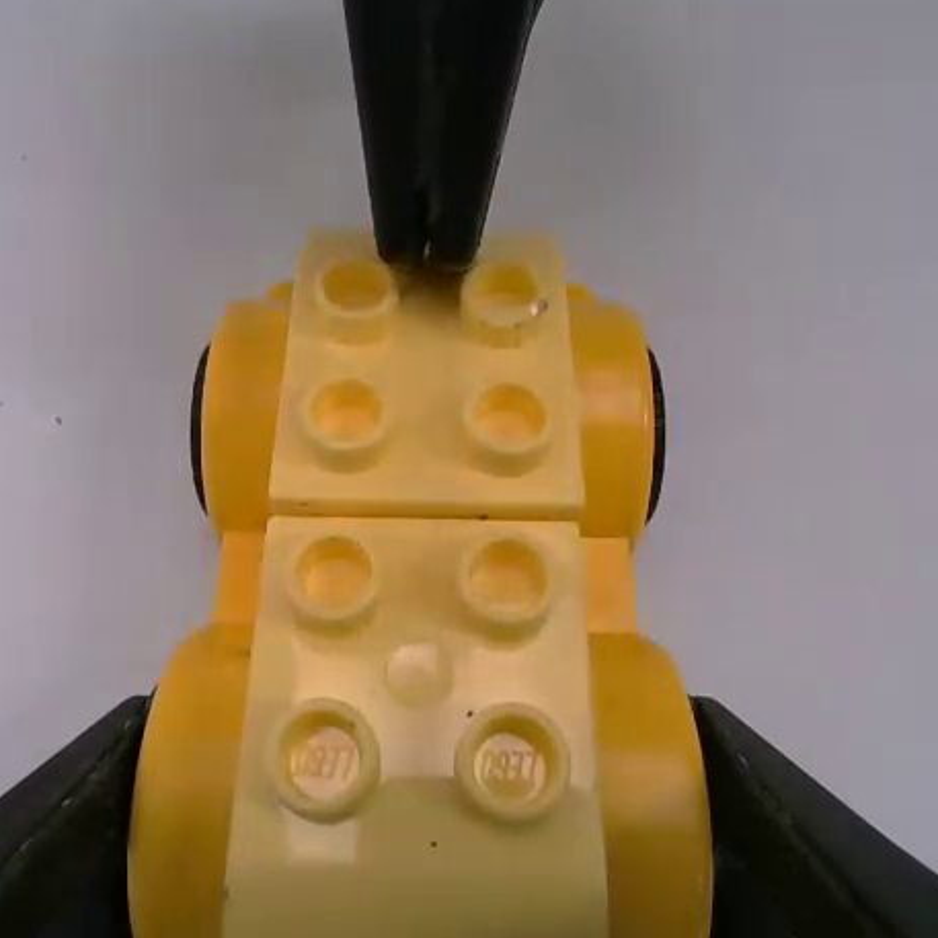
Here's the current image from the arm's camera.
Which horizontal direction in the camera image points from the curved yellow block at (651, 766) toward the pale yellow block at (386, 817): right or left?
Left.
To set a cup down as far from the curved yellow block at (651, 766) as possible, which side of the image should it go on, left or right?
Left.
